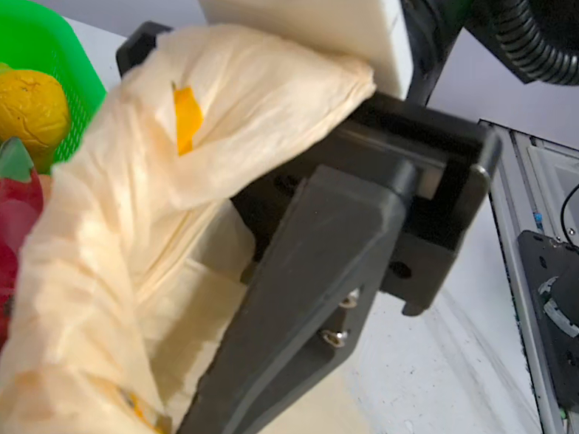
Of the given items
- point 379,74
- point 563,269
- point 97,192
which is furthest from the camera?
point 563,269

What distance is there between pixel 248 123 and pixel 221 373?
0.046 meters

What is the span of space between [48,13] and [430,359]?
1.427ft

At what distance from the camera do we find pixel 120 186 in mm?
84

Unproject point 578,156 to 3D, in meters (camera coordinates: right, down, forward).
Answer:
(0.389, -0.073, 0.750)

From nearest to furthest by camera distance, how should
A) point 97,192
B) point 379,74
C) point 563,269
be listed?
point 97,192
point 379,74
point 563,269

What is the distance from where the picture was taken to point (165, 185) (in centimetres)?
9.0

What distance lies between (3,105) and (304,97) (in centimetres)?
34.5

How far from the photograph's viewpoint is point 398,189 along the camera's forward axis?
0.111 metres

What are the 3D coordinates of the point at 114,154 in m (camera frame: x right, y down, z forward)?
(-0.031, -0.010, 0.086)

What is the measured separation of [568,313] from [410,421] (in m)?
0.202

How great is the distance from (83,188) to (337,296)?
54 millimetres

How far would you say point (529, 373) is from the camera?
0.449 m

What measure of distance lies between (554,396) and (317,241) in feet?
1.368

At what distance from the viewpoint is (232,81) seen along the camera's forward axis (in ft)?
0.316

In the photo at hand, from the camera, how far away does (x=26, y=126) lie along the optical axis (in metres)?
0.363

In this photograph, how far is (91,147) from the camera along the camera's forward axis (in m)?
0.088

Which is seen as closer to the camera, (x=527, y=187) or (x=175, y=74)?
(x=175, y=74)

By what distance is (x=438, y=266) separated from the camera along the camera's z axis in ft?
0.454

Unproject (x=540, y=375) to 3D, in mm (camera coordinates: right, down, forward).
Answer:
(211, 129, 450)

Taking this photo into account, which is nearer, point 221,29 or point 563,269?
point 221,29

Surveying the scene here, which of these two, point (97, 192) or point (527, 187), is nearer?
point (97, 192)

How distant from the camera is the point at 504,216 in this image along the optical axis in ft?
1.983
